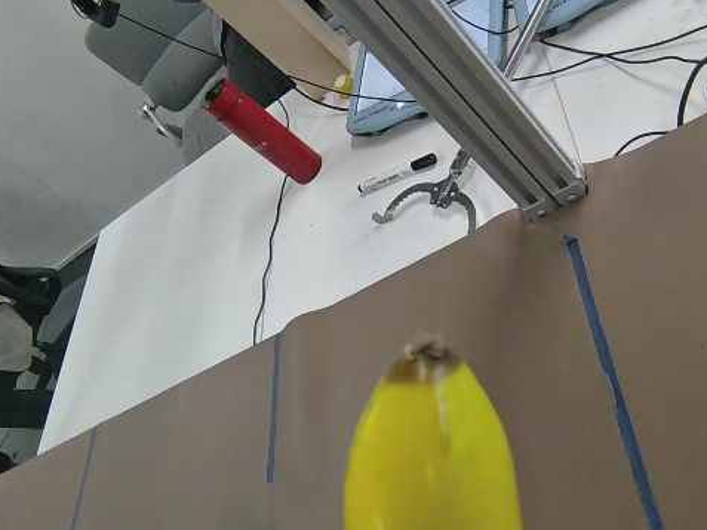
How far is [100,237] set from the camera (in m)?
1.745

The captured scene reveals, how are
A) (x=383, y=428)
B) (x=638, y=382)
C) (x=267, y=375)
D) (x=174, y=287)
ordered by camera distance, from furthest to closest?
(x=174, y=287)
(x=267, y=375)
(x=638, y=382)
(x=383, y=428)

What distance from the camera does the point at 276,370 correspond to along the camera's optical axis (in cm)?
84.9

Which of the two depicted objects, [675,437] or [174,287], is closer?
[675,437]

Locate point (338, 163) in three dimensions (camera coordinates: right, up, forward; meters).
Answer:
(-0.025, 0.173, 1.165)

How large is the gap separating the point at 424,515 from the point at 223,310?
3.568ft

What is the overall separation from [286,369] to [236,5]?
674 mm

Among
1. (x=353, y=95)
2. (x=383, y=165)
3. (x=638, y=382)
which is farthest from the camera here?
(x=353, y=95)

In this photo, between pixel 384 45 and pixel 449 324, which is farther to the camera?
pixel 449 324

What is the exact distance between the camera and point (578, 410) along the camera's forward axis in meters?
0.557

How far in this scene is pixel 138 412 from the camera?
1019 mm

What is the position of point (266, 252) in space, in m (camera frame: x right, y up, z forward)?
(-0.151, 0.022, 1.190)

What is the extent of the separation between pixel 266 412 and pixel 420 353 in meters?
0.701

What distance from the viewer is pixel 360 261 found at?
3.290 ft

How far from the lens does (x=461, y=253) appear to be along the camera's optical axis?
72.7 centimetres

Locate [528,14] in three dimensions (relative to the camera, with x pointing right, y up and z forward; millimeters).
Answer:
(249, 358, 962)

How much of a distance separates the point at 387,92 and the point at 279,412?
568mm

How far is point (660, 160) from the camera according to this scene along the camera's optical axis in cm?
61.4

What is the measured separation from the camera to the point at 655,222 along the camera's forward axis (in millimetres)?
588

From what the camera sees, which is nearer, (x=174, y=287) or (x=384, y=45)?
(x=384, y=45)

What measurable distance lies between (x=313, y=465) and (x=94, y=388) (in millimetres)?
788

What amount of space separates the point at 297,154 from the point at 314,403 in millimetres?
527

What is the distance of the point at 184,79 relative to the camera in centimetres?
248.3
